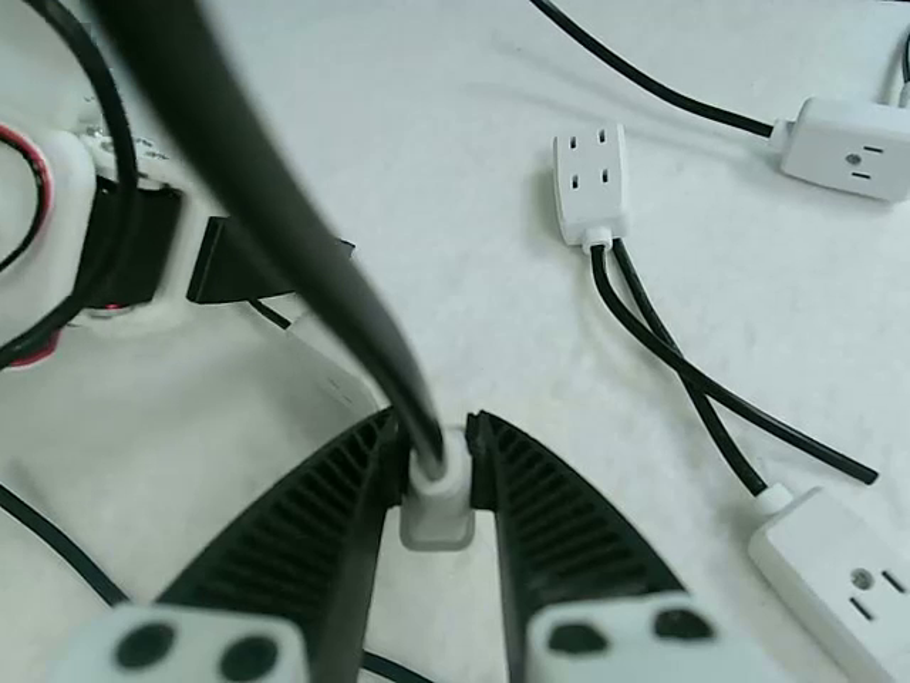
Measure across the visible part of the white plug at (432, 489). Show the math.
True size ≈ 1.2 cm
Endpoints: (408, 489), (469, 489)
Size in the image = 469 − 408 = 61 px
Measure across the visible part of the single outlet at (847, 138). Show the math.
True size ≈ 3.4 cm
Endpoints: (843, 190), (851, 101)
Size in the image = √((851 − 843)² + (190 − 101)²) = 89 px
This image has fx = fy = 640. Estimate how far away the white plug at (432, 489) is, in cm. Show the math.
Distance from the camera = focal length × true size / size in the image = 640 × 1.2 / 61 = 12.6 cm
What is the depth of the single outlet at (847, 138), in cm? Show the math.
Distance from the camera = focal length × true size / size in the image = 640 × 3.4 / 89 = 24.4 cm
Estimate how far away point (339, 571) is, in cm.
8.8
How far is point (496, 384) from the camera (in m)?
0.230
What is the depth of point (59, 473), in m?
0.228
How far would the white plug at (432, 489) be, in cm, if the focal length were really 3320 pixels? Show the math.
Distance from the camera = focal length × true size / size in the image = 3320 × 1.2 / 61 = 65.3 cm
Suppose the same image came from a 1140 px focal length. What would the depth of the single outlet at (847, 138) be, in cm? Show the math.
Distance from the camera = focal length × true size / size in the image = 1140 × 3.4 / 89 = 43.6 cm
